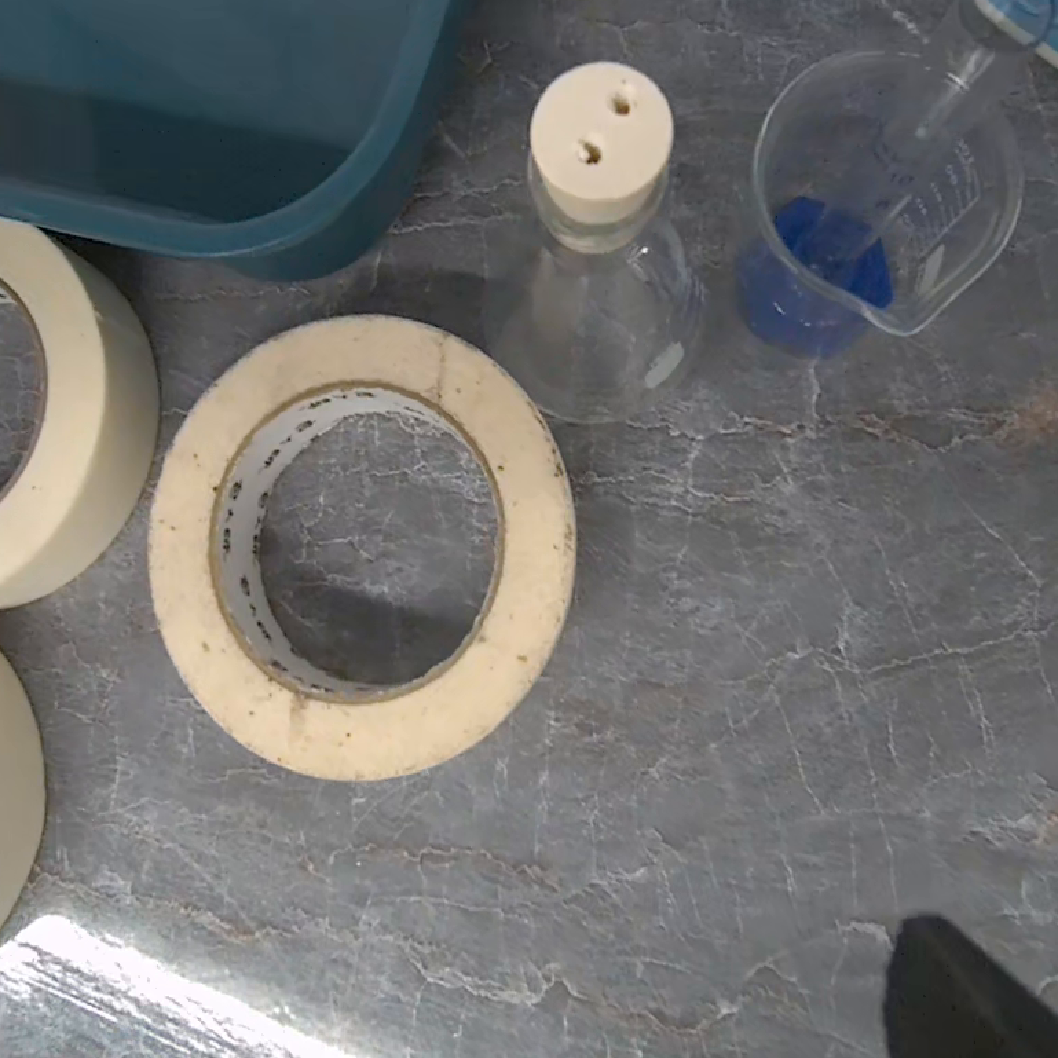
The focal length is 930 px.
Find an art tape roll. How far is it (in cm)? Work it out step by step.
Location: (332, 372)
Endpoints: (150, 548), (574, 548)
Apparent size = 574 - 150 = 424 px
True size: about 11.6 cm
Distance from the camera = focal length * true size / apparent size = 930 * 11.6 / 424 = 25.4 cm
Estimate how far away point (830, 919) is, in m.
0.250
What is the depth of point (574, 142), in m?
0.171
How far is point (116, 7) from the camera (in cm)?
32.3
